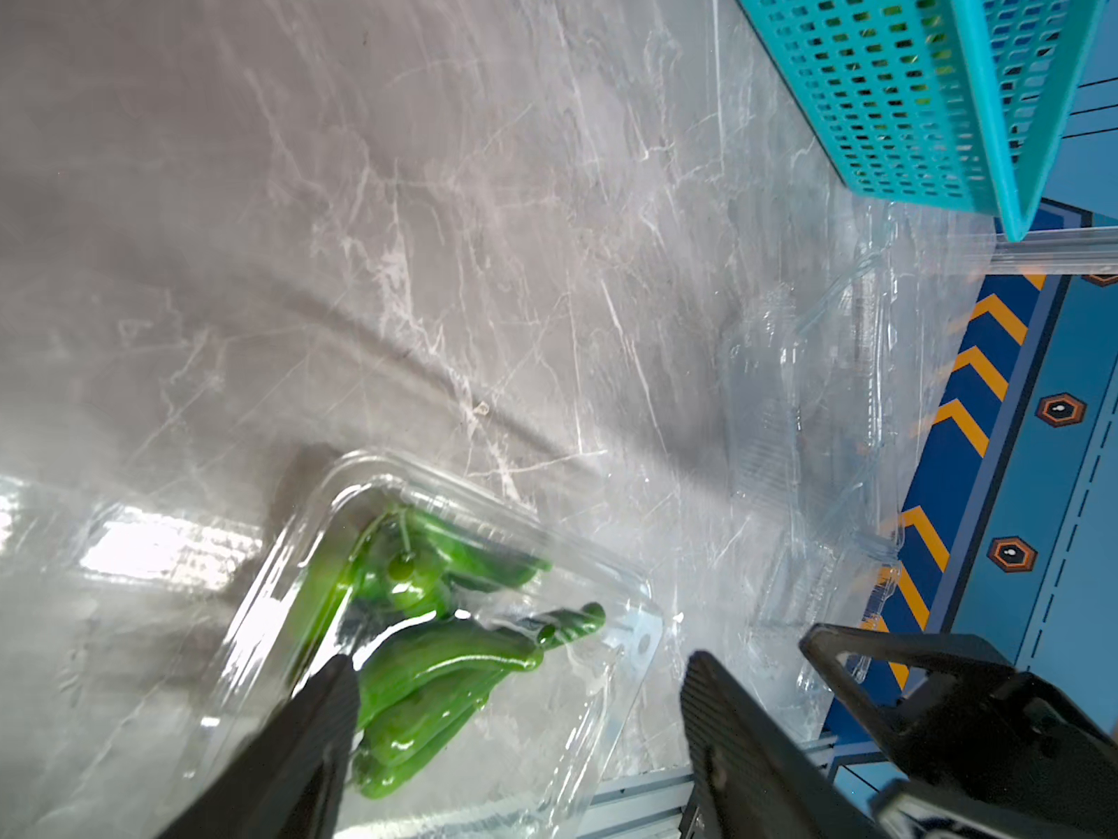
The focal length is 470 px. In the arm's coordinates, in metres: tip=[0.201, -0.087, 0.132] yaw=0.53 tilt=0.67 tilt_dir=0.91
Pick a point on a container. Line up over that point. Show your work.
Container: at (406, 561)
Spot straight below the gripper: (350, 488)
Gap right in the picture ≈ 0.005 m
Gap up in the picture ≈ -0.010 m
Picture right, in the arm's axes = (cos(yaw), sin(yaw)) = (cos(0.53), sin(0.53)) = (0.863, 0.506)
Picture up, in the arm's axes = (-sin(yaw), cos(yaw)) = (-0.506, 0.863)
Move = gap right × picture right + gap up × picture up = 0.005 × (0.863, 0.506) + (-0.010) × (-0.506, 0.863) = (0.009, -0.006) m
Target = tip + move = (0.201, -0.087) + (0.009, -0.006) = (0.210, -0.093) m
Distance to move = √(0.009² + (-0.006)²) = 0.011 m
Lined up before moving (within 0.02 m)? 0.011 < 0.02, so yes
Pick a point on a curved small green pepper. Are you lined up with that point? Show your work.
Curved small green pepper: at (429, 651)
Spot straight below the gripper: (350, 488)
Gap right in the picture ≈ 0.011 m
Gap up in the picture ≈ -0.047 m
Picture right, in the arm's axes = (cos(yaw), sin(yaw)) = (cos(0.53), sin(0.53)) = (0.863, 0.506)
Picture up, in the arm's axes = (-sin(yaw), cos(yaw)) = (-0.506, 0.863)
Move = gap right × picture right + gap up × picture up = 0.011 × (0.863, 0.506) + (-0.047) × (-0.506, 0.863) = (0.033, -0.035) m
Target = tip + move = (0.201, -0.087) + (0.033, -0.035) = (0.234, -0.122) m
Distance to move = √(0.033² + (-0.035)²) = 0.048 m
Lined up (within 0.02 m)? 0.048 ≥ 0.02, so no
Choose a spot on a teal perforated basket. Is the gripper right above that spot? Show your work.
Teal perforated basket: at (932, 89)
Spot straight below the gripper: (350, 488)
Gap right in the picture ≈ 0.286 m
Gap up in the picture ≈ 0.166 m
Picture right, in the arm's axes = (cos(yaw), sin(yaw)) = (cos(0.53), sin(0.53)) = (0.863, 0.506)
Picture up, in the arm's axes = (-sin(yaw), cos(yaw)) = (-0.506, 0.863)
Move = gap right × picture right + gap up × picture up = 0.286 × (0.863, 0.506) + 0.166 × (-0.506, 0.863) = (0.163, 0.288) m
Target = tip + move = (0.201, -0.087) + (0.163, 0.288) = (0.364, 0.201) m
Distance to move = √(0.163² + 0.288²) = 0.331 m
Lined up (within 0.02 m)? 0.331 ≥ 0.02, so no
